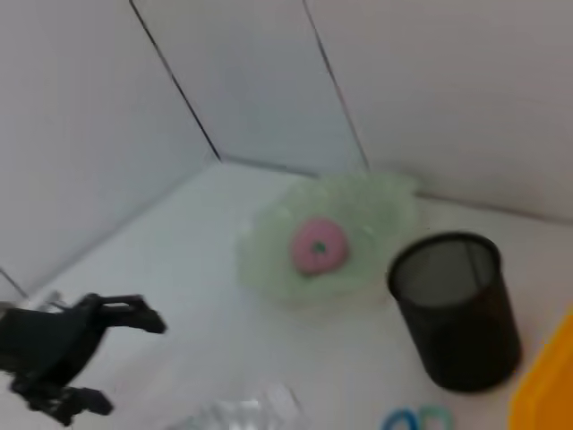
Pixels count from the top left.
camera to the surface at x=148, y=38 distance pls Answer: It's 86.2 centimeters away.
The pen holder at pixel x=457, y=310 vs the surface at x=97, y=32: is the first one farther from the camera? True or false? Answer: false
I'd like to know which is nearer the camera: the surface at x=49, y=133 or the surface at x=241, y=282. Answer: That's the surface at x=241, y=282.
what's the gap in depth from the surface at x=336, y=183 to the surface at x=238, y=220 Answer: Estimated 12.1 centimeters.
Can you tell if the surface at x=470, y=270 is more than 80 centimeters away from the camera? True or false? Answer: false
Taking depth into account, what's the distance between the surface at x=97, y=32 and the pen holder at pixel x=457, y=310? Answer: 68.4 centimeters
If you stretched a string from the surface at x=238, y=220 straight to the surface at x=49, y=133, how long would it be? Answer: Best guess: 30.4 centimeters.
